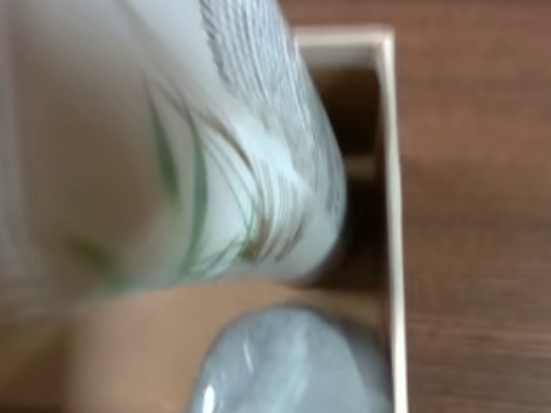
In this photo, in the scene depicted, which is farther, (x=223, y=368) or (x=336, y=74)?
(x=336, y=74)

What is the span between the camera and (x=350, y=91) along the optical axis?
16.8 centimetres

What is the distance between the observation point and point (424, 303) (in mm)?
231

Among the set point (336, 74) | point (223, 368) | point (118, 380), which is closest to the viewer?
point (223, 368)

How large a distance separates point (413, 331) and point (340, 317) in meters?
0.03

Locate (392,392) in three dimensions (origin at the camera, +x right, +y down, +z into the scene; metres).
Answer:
(0.028, 0.044, 0.130)

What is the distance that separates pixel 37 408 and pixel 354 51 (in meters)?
0.20

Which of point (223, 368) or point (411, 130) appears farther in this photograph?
point (411, 130)

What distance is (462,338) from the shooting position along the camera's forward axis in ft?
0.74

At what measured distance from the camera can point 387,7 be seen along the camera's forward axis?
26.1cm

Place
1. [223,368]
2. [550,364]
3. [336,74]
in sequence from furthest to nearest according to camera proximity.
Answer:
[550,364] → [336,74] → [223,368]

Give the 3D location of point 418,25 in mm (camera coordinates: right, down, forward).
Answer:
(65, -81, 257)

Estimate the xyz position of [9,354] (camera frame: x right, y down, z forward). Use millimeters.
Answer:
(-116, 65, 250)

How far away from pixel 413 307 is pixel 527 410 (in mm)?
60

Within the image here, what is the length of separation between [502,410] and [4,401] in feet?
0.69

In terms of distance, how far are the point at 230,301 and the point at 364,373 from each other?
11.6 cm

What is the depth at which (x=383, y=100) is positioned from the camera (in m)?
0.14

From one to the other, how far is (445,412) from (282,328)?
119mm

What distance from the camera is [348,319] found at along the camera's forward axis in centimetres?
23.3

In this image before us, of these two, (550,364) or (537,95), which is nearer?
(550,364)

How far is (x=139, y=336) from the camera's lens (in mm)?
244

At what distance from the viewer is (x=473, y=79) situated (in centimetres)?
24.8

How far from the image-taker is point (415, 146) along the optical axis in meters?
0.24
